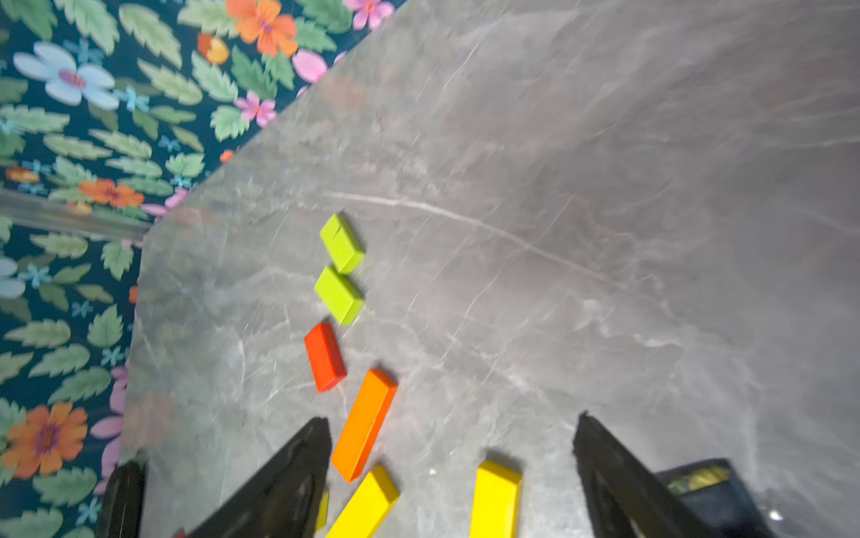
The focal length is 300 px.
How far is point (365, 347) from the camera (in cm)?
30.6
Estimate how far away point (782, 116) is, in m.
0.179
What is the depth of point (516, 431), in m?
0.221
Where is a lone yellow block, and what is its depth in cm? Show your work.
Pixel: (494, 496)
Edges: (474, 498), (519, 503)
Span in the image = √((519 − 474)² + (503 − 498)²) = 45 px
Physical span ≈ 3.1 cm
Distance from the camera = focal length × physical span ÷ span in the image = 300 × 3.1 ÷ 45 = 20.7 cm
